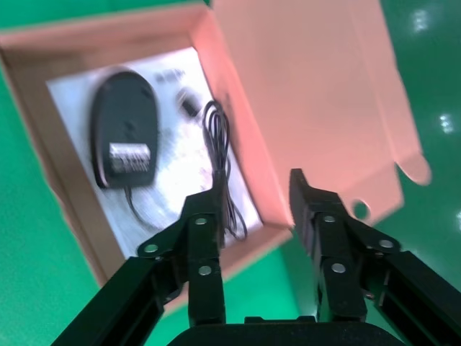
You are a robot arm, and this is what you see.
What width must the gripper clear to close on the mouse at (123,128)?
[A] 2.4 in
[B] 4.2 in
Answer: A
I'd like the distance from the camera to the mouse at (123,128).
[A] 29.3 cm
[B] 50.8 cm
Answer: A
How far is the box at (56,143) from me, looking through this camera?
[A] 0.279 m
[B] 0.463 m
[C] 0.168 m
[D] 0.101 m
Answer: A
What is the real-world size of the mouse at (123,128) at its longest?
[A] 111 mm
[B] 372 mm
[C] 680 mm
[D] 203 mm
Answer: A
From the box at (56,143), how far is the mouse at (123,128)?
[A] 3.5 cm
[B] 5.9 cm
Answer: B
